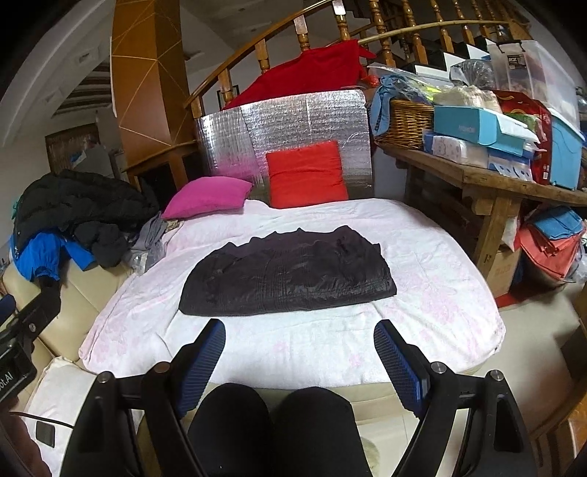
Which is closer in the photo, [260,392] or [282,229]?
[260,392]

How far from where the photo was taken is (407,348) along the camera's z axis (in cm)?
8.2

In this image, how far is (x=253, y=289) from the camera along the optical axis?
0.467 metres

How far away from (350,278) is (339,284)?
28 mm

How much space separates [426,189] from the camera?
1.090 meters

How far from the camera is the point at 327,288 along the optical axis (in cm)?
44.9

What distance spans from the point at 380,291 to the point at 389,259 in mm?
171

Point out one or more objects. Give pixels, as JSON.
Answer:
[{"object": "cluttered wooden table", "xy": [495, 180]}]

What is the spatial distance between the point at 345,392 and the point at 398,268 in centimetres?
34.3

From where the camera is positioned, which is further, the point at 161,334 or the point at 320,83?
the point at 320,83

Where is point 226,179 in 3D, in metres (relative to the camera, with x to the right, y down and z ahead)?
(-0.336, -0.376, 1.003)

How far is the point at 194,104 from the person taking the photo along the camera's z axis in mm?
1032

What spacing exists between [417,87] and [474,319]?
79.4 cm

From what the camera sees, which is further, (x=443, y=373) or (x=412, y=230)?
(x=412, y=230)

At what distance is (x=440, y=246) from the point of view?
589 millimetres

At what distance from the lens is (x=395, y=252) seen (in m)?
0.603

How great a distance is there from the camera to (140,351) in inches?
16.76

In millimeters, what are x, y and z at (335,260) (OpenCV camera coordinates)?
(87, 6, 507)
